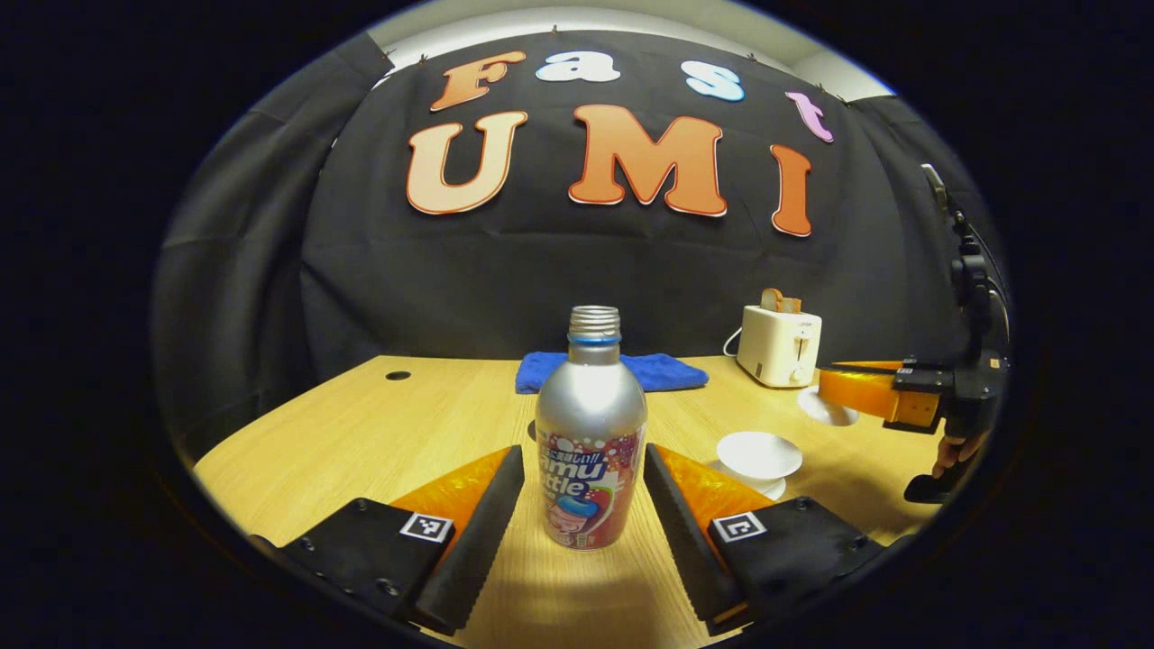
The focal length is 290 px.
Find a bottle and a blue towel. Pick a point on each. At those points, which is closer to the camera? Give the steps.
Bottle: at (590, 399), depth ≈ 12.8 cm
Blue towel: at (663, 375), depth ≈ 48.0 cm
Comparison: 12.8 < 48.0
Closer: bottle
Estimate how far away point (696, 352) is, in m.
0.668
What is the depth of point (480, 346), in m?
0.610
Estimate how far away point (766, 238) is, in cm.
57.1
